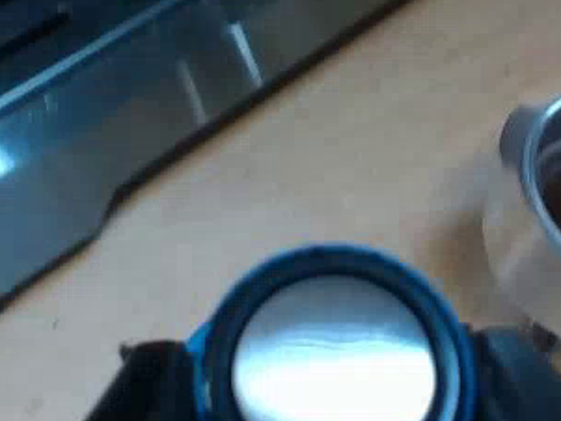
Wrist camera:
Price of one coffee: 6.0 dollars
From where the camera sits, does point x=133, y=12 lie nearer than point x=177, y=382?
No.

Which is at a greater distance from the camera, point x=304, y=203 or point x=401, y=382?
Point x=304, y=203.

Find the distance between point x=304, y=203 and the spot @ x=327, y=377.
239 mm.

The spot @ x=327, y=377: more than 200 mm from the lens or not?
No.

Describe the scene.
A round object with a blue rim and a shiny silvery top is at the bottom of the view, with dark gripper parts on either side of it. Behind it is a pale wooden surface, with a dark, glossy object at the upper left. An open container with a metallic-looking rim is partly visible at the right edge.

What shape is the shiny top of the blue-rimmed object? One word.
Round

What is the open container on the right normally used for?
It is normally used for holding something, such as a liquid.

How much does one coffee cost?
One coffee costs 6.0 dollars.

